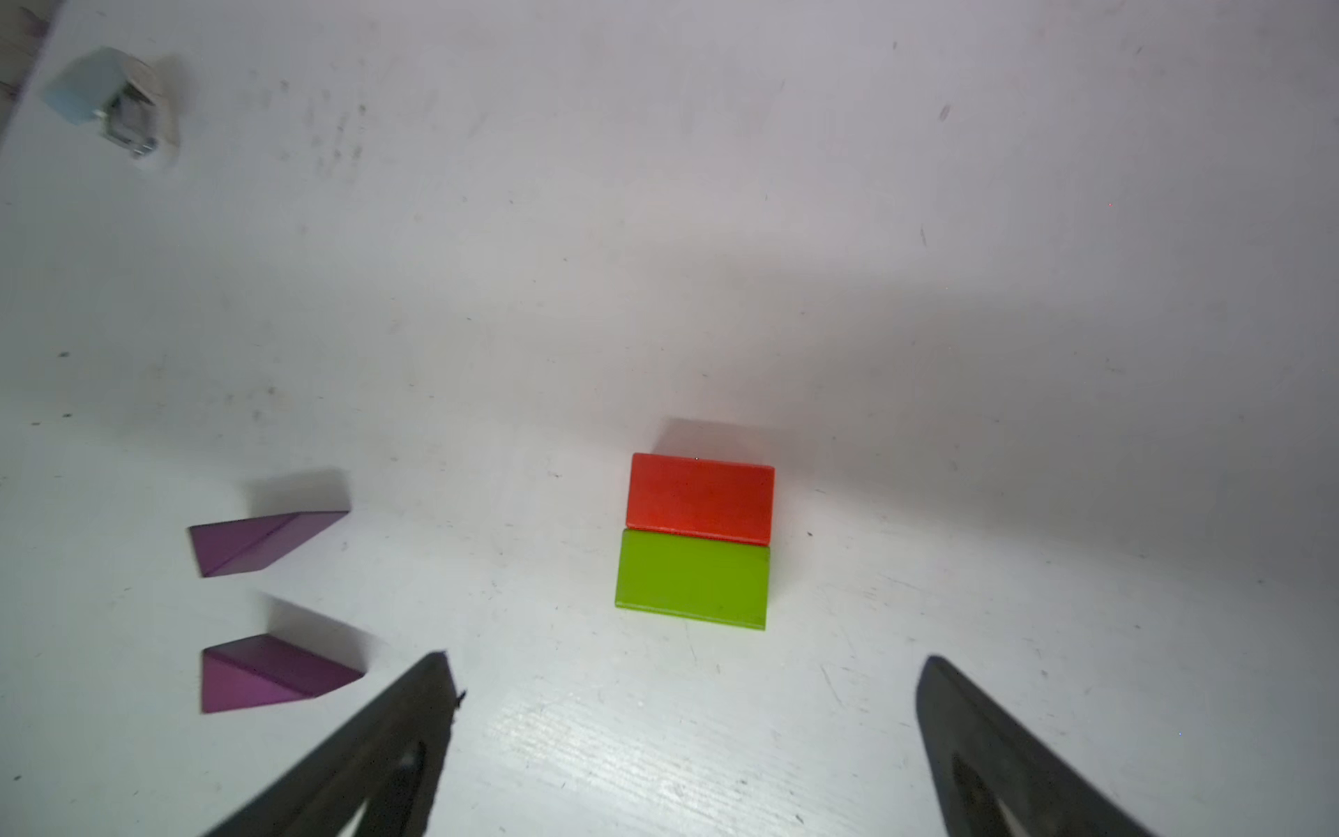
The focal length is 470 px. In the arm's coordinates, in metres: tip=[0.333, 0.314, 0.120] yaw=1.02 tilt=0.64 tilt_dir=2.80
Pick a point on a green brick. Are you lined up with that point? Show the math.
Green brick: pixel (681, 577)
Where the gripper would land if lowered vertically: (712, 594)
Error right in the picture ~ -0.013 m
Error up in the picture ~ 0.006 m
Picture right, in the arm's axes = (cos(yaw), sin(yaw)) = (cos(1.02), sin(1.02)) = (0.523, 0.852)
Picture up, in the arm's axes = (-sin(yaw), cos(yaw)) = (-0.852, 0.523)
Move = error right * picture right + error up * picture up = -0.013 * (0.523, 0.852) + 0.006 * (-0.852, 0.523) = (-0.012, -0.008) m
New position = tip + move = (0.333, 0.314) + (-0.012, -0.008) = (0.321, 0.306) m
Length of the move = sqrt((-0.012)**2 + (-0.008)**2) = 0.014 m
Lined up (within 0.02 m)? 0.014 < 0.02, so yes
